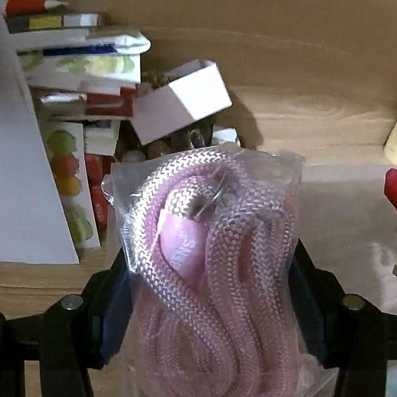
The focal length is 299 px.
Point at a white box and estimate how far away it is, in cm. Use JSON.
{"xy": [180, 99], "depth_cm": 20.1}
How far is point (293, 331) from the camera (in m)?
0.09
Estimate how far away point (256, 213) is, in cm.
9.3
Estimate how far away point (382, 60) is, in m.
0.30
